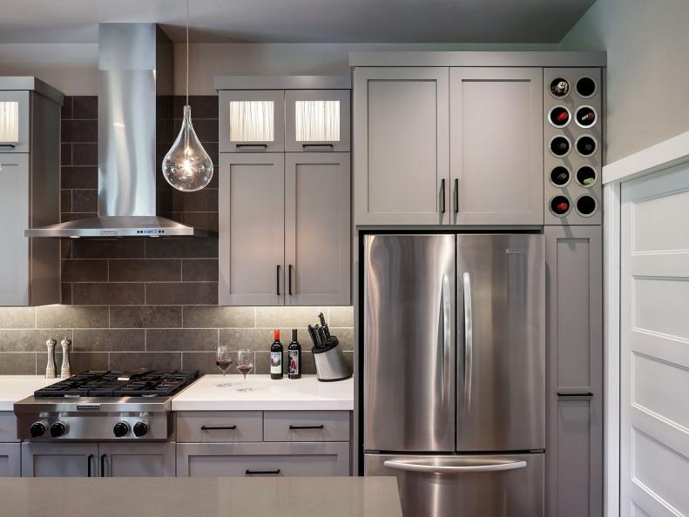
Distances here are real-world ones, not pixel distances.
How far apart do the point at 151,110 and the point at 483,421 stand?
235 cm

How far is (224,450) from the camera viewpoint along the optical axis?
8.04ft

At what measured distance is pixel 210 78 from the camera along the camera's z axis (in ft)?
10.0

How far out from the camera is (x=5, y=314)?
3053mm

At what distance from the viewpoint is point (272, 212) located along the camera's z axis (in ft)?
8.98

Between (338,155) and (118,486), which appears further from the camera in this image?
(338,155)

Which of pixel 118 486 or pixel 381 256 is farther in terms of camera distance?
pixel 381 256

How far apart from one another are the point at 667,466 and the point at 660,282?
2.40ft

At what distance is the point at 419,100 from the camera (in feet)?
7.98

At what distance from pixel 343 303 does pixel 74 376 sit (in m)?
1.64

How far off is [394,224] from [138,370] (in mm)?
1806

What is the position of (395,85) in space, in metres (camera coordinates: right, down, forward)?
(0.25, -0.83, 2.44)

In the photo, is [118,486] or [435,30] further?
[435,30]

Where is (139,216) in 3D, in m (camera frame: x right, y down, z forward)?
(-1.11, -0.23, 2.73)

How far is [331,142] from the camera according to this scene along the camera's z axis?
8.95 ft

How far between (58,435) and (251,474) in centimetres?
92

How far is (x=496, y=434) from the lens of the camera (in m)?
2.35

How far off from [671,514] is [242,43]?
3.17 meters

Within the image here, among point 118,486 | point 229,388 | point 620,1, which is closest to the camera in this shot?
point 118,486

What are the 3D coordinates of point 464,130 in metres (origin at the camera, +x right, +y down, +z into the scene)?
(0.58, -0.61, 2.43)

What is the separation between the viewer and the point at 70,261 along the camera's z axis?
3.04 meters

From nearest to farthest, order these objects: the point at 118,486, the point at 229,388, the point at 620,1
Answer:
the point at 118,486, the point at 620,1, the point at 229,388

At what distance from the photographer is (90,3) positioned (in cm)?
256
